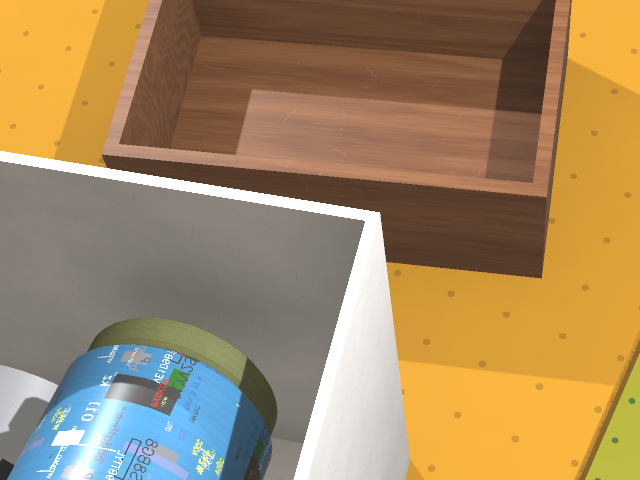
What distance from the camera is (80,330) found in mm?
640

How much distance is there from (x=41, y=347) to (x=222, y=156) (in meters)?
0.124

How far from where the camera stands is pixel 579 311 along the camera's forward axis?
71.5cm

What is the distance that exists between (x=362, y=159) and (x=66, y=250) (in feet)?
0.780

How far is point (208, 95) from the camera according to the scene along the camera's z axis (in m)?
0.805

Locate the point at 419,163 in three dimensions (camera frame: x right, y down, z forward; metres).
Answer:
(0.053, -0.041, 0.767)

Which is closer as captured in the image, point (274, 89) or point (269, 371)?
point (269, 371)

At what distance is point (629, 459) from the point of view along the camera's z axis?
1.414 metres

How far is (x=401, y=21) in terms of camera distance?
784 mm

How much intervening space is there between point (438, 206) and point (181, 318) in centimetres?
15.0

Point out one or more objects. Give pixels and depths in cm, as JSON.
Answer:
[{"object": "jar", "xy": [154, 410], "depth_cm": 51.9}]

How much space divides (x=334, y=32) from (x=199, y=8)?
77 mm

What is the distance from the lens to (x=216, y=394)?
534 mm

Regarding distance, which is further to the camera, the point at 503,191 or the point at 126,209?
the point at 503,191

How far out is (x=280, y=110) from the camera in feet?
2.606

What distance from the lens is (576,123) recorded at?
77.4 centimetres

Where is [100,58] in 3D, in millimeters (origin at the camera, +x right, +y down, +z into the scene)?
(-127, -105, 830)

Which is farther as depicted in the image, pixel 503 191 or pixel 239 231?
pixel 503 191
